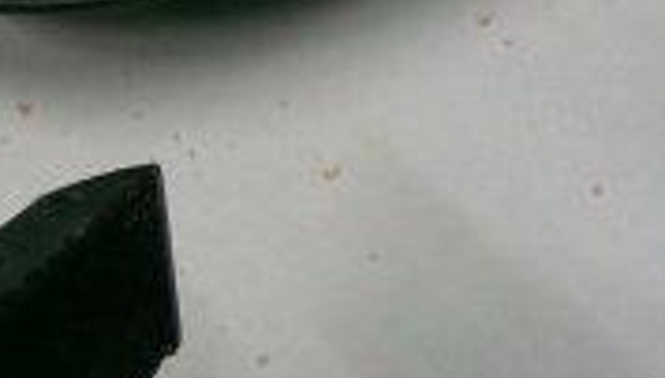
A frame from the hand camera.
I'd like the distance from the camera to point (577, 248). Measure in centimeters. Roughly is fine. 12 centimeters
Camera distance of point (192, 200) in centimeters? Roughly is fine. 15 centimeters
Work out how far point (465, 323) is from the camera's viewpoint. Measure in centimeters. Roughly is fine. 12 centimeters
